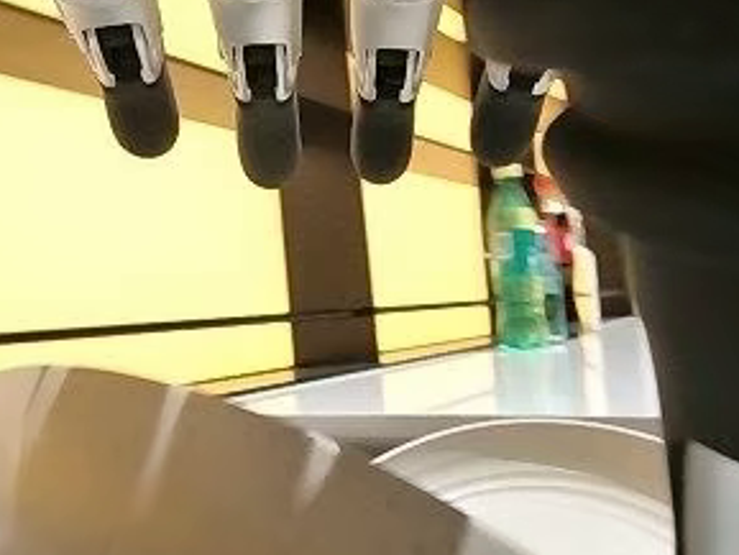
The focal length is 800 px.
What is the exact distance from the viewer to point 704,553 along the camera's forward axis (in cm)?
8.3

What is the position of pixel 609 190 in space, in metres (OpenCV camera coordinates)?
(0.020, -0.007, 0.070)

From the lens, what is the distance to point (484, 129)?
0.614 feet

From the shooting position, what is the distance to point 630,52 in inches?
2.41

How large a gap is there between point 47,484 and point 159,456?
25 millimetres

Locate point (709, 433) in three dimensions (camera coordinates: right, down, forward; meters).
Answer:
(0.031, 0.015, 0.076)

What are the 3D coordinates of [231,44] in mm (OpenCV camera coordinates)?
(-31, -51, 176)

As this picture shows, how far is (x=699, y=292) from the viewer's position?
0.070m

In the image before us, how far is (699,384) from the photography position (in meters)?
0.074

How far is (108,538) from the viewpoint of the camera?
0.144 metres

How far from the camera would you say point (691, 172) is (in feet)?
0.211

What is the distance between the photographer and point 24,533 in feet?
0.491

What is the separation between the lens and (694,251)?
6.7cm
